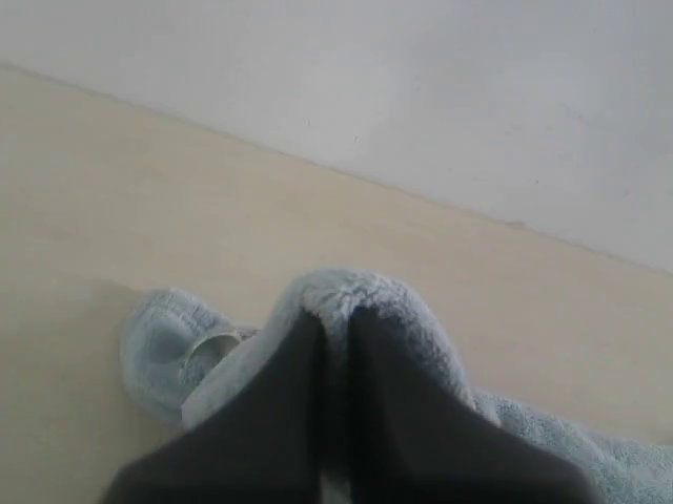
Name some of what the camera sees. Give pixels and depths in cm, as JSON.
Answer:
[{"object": "fluffy towel", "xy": [363, 299], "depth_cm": 11.9}, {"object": "white tag", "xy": [216, 344], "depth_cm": 34.2}]

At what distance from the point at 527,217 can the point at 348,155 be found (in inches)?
9.16

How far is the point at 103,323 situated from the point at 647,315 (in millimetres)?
535

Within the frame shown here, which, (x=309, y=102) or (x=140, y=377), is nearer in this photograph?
(x=140, y=377)

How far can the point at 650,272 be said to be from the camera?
63.4cm

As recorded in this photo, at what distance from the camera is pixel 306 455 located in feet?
0.199

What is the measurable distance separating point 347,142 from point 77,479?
1.383 ft

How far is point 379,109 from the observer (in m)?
0.565

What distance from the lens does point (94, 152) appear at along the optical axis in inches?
19.55

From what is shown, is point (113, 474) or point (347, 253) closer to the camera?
point (113, 474)

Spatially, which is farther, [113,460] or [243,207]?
[243,207]

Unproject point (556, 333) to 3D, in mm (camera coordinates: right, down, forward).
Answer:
(210, 99, 492)

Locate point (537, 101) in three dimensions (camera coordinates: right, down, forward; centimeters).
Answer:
(21.0, -13.2, 53.9)

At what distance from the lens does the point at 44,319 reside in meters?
0.346

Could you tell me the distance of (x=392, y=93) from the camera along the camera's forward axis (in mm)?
551

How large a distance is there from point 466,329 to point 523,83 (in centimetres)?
25.7

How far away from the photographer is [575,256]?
0.610 meters

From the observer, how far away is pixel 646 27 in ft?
1.579
